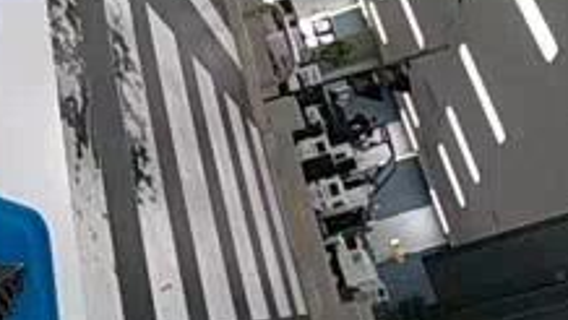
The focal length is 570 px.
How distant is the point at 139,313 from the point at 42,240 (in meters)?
2.138

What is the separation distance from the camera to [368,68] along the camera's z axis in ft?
24.503

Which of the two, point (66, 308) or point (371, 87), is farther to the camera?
point (371, 87)

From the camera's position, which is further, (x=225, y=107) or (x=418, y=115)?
(x=418, y=115)

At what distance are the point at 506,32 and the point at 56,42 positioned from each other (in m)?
4.239

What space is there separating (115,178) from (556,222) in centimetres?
181.4

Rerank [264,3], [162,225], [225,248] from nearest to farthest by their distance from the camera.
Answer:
1. [162,225]
2. [225,248]
3. [264,3]

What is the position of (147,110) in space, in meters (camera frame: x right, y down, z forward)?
(-0.811, -0.293, 3.274)

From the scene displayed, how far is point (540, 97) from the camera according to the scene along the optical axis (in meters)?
5.052

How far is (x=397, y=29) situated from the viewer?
24.405 ft

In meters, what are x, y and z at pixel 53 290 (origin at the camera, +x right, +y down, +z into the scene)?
(-0.186, 0.105, 0.451)

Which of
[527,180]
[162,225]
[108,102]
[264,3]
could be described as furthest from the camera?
[264,3]

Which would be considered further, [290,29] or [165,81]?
[290,29]

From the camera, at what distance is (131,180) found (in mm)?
2763

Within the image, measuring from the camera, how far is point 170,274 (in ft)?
9.646

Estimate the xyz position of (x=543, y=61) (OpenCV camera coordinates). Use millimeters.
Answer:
(2078, -811, 4709)

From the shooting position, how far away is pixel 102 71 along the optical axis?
9.166ft

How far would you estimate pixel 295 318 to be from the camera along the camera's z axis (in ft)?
18.968

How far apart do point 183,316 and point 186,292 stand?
0.543 ft

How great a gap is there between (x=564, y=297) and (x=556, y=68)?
3471 mm

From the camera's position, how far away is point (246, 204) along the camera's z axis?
513.2 cm

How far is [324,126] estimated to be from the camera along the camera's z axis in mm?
7982

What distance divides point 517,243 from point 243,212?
347.3 centimetres
